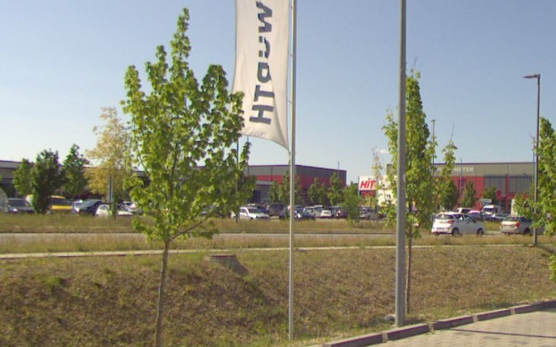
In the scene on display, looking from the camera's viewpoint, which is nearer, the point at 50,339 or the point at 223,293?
the point at 50,339

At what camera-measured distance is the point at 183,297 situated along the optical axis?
548 inches

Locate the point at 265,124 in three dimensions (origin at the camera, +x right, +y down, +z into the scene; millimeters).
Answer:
(-253, -975, 14148)

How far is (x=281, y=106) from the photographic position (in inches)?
555

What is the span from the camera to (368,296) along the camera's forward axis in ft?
57.1

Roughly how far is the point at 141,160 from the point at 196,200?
1480 mm

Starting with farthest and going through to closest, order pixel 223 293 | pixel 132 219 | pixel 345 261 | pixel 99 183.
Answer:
pixel 99 183 → pixel 345 261 → pixel 223 293 → pixel 132 219

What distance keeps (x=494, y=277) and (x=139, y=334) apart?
45.7 feet

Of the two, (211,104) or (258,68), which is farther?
(258,68)

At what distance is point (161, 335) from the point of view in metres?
12.8

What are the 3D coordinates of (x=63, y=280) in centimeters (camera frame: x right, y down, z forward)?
(-401, 195, 1301)

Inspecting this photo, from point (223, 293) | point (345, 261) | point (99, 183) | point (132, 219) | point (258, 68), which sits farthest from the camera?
point (99, 183)

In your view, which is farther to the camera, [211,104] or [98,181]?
[98,181]

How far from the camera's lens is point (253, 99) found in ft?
45.3

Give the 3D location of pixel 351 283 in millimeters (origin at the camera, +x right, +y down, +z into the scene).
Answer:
(1962, 2801, 17714)

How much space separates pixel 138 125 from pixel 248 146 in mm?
1933

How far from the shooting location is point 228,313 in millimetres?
14151

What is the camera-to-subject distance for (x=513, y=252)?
82.9ft

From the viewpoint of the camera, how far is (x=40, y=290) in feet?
41.0

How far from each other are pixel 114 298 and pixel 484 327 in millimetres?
7227

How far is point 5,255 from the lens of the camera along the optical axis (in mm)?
15329

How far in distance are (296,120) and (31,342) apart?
6.50 meters

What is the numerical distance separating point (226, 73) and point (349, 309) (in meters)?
7.38
